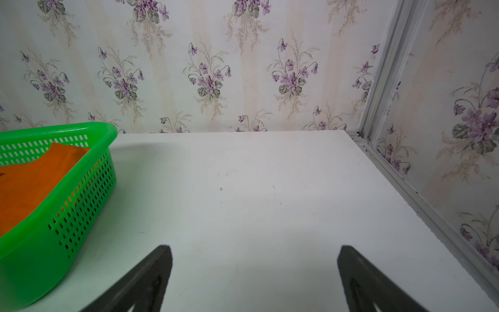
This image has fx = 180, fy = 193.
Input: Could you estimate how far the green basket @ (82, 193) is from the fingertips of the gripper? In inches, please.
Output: 9.8
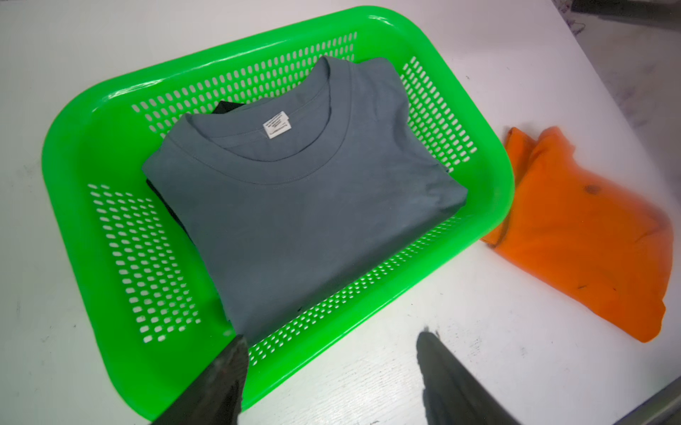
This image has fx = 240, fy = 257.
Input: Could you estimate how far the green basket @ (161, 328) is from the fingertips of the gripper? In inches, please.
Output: 6.7
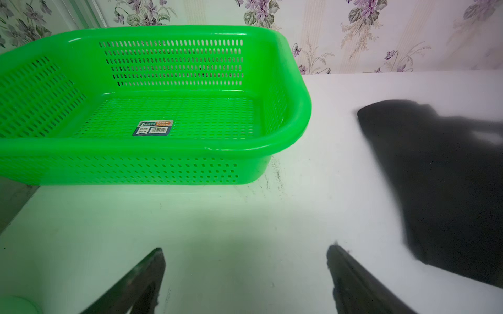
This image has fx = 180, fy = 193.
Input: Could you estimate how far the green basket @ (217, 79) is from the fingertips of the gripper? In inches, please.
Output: 11.6
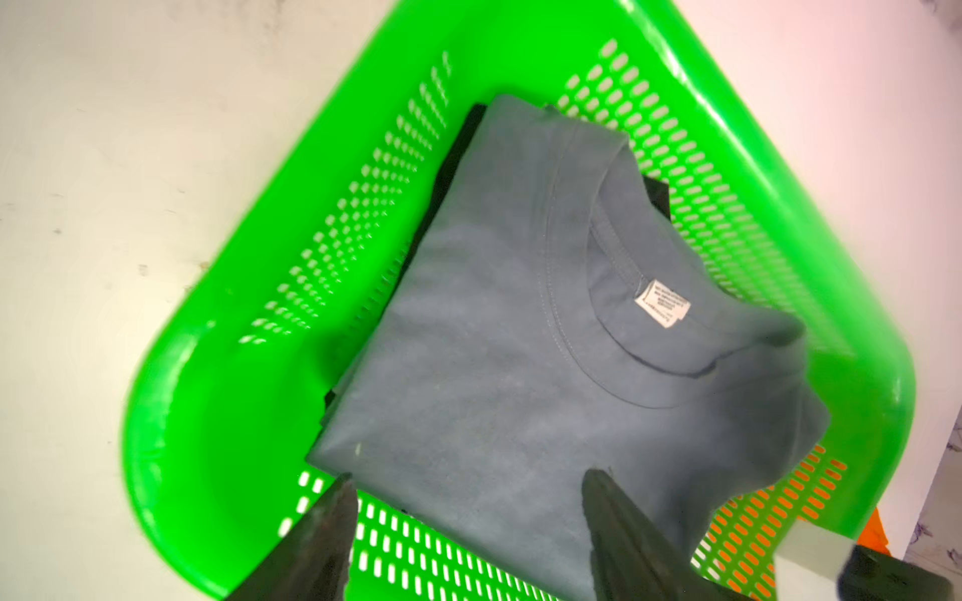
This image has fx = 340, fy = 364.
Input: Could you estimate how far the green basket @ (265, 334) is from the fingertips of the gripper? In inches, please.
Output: 3.9
